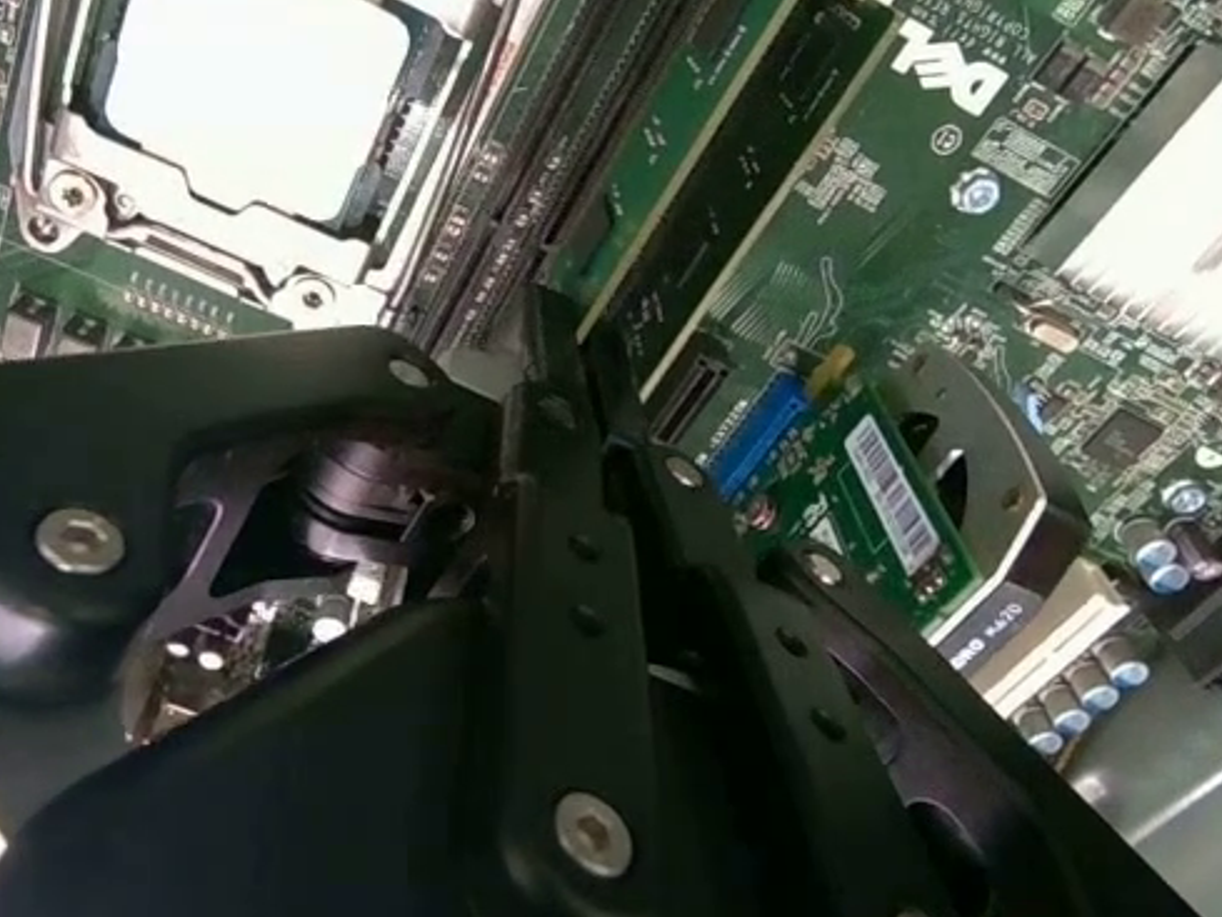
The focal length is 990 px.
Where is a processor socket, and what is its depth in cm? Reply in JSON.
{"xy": [251, 56], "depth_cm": 16.1}
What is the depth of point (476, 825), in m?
0.066
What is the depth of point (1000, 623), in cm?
13.6
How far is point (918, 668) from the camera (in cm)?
10.9
